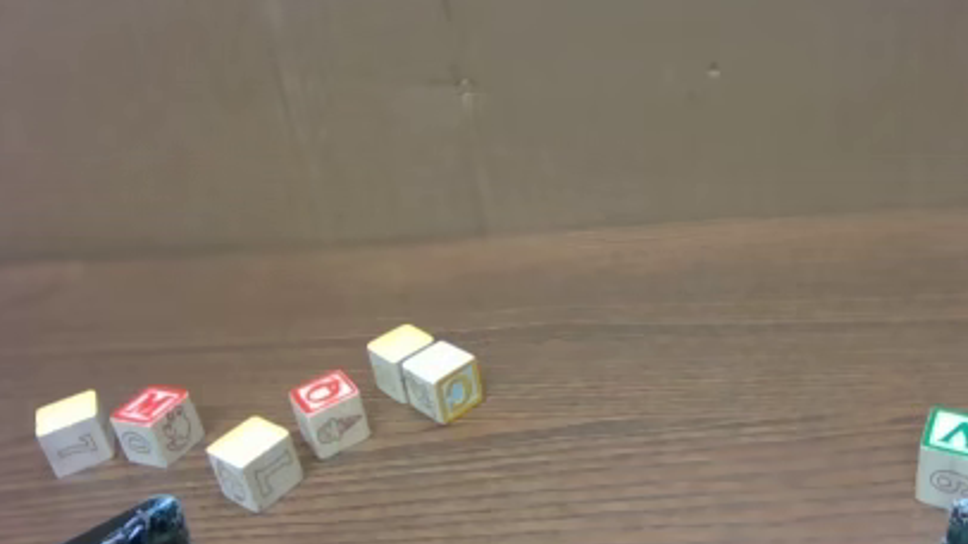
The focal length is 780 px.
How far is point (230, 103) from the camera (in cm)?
64.1
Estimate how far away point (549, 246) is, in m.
0.618
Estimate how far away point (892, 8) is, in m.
0.544
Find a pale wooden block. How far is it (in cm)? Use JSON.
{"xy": [72, 430], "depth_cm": 41.7}
